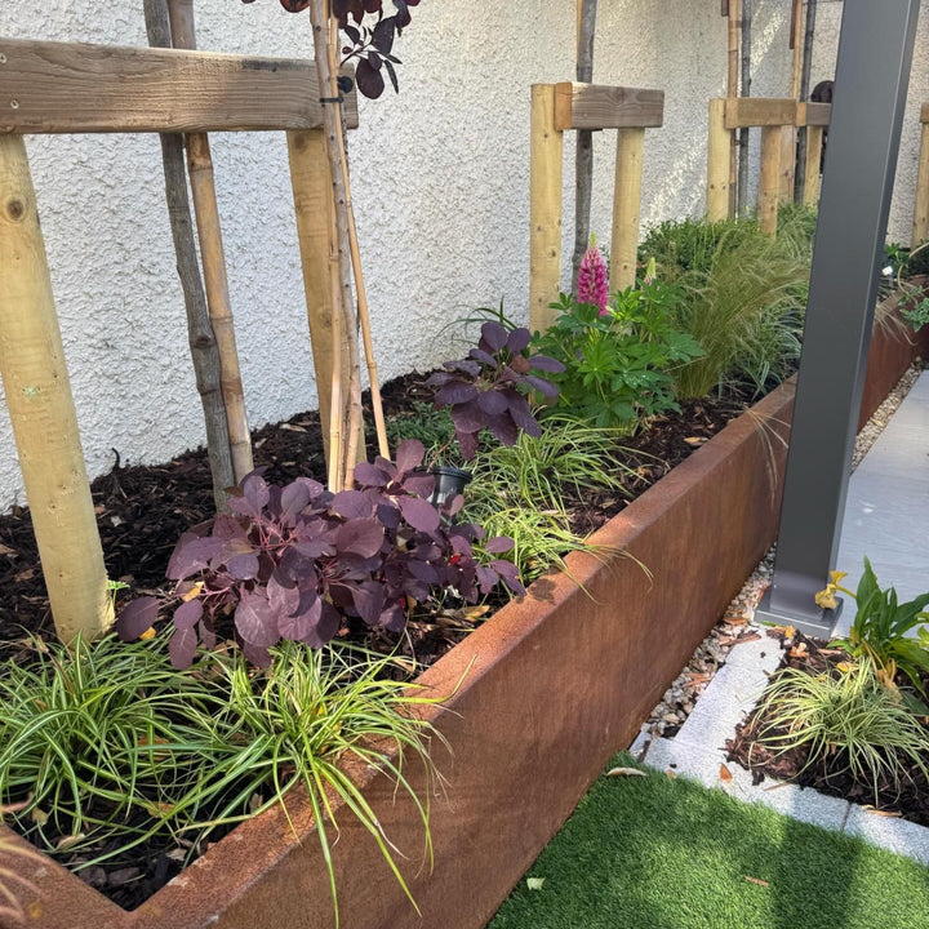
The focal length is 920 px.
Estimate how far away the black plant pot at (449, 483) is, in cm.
207.4
